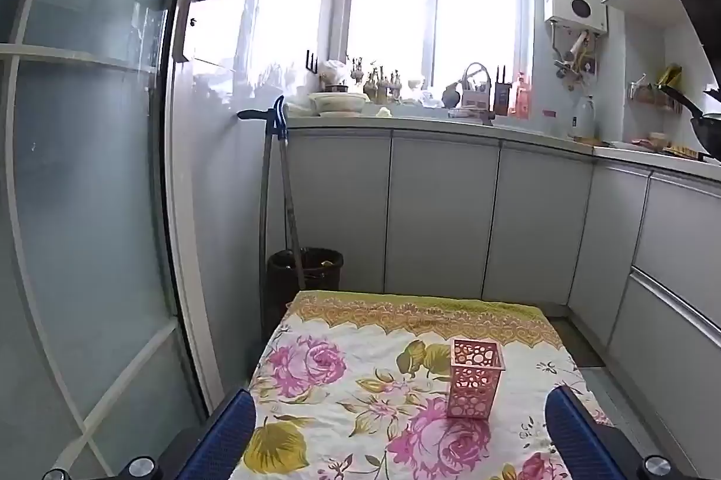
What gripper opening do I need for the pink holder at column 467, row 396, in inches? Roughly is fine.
Somewhere near 3 inches.
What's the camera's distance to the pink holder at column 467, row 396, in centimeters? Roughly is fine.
The camera is 51 centimeters from the pink holder at column 467, row 396.
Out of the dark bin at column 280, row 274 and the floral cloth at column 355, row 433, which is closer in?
The floral cloth is closer to the camera.
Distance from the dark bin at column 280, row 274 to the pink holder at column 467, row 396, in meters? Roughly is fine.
They're about 0.82 meters apart.
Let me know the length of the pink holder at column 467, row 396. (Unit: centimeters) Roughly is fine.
12 centimeters, roughly.
